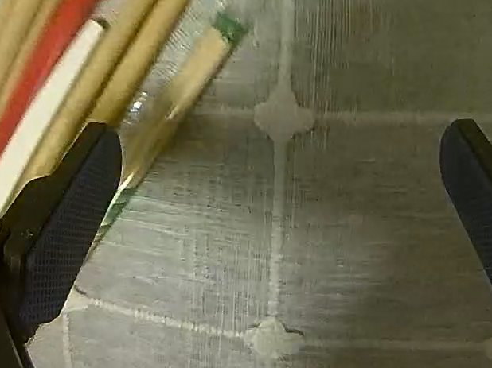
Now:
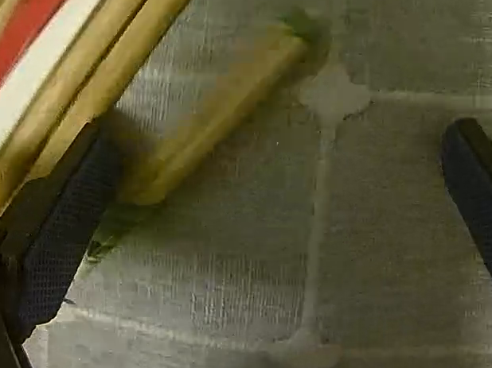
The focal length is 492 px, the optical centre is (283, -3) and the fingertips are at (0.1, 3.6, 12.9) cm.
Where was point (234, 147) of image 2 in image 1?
[204, 163]
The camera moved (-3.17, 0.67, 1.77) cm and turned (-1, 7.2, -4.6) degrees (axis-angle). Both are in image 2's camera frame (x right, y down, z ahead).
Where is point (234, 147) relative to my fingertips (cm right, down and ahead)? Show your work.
Same point in image 1: (204, 163)
Lens distortion: small
With the camera's turn undone = (204, 163) rotated by (1, -7.2, 4.6) degrees = (126, 149)
Parallax in x = 126 - 234 = -108 px
Pixels from centre = 126 - 283 = -157 px
Depth = (focal length · move right - pixels from centre · move ahead) / parallax = (492 · (-3.17) - (-157) · 1.77) / (-108) = (-1559.64 - (-277.89)) / (-108) = -1281.75 / (-108) = 11.9 cm
Right of the camera ≈ -1.2 cm
Down from the camera ≈ 3.8 cm
Offset = (right, down, depth) - fingertips = (-1.2, 3.8, 11.9) - (0.1, 3.6, 12.9) = (-1.3, 0.2, -1.0) cm
Between the fingers? yes
